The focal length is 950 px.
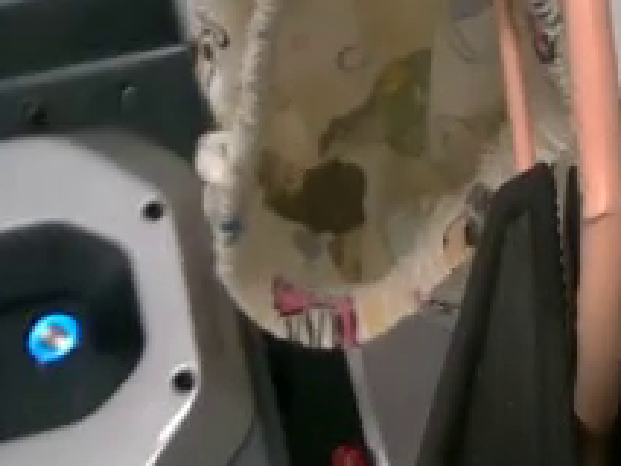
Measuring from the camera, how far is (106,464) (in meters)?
0.309

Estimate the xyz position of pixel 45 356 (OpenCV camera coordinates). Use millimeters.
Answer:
(-88, 42, 338)

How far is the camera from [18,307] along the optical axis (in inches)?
13.64

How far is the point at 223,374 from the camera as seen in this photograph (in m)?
0.322

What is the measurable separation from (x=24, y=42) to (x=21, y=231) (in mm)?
78

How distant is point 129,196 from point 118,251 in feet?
0.065

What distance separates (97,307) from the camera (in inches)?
13.49

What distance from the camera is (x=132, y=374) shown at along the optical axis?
331 millimetres

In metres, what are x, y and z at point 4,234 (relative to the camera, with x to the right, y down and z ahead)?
(-0.101, 0.000, 0.338)

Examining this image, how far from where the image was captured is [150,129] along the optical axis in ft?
1.195

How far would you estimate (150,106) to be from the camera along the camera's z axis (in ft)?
1.204

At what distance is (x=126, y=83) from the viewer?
37.0 centimetres

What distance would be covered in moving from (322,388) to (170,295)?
497mm

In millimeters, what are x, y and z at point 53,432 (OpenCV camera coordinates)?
(-80, 63, 314)

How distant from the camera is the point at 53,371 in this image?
0.337 meters
